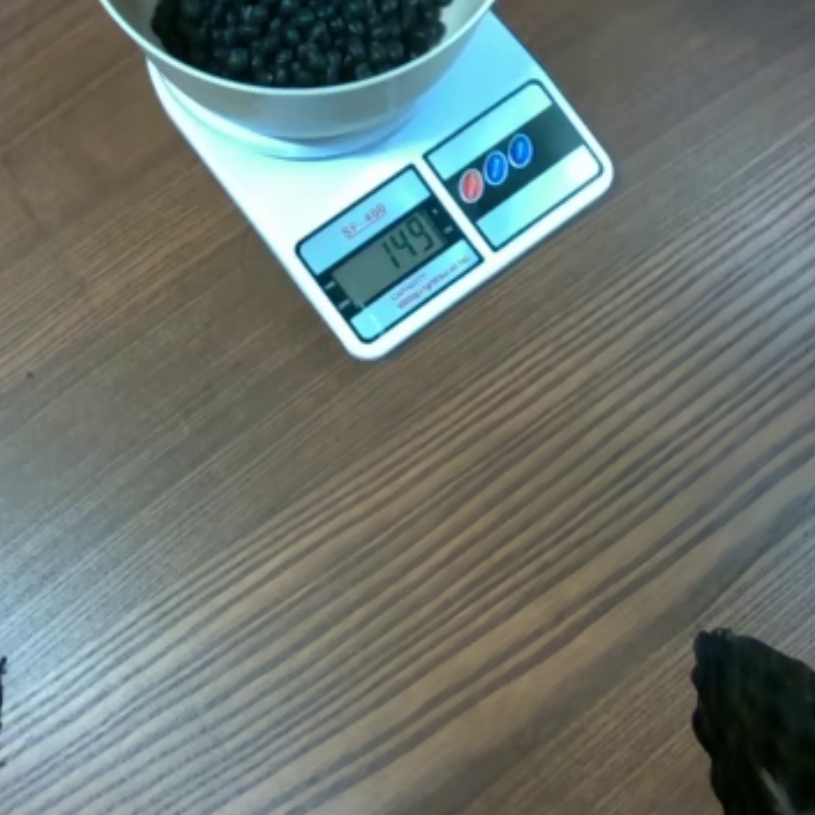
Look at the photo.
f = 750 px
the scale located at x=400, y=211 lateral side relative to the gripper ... Right
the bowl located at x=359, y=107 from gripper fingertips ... 23 cm
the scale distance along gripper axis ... 27 cm
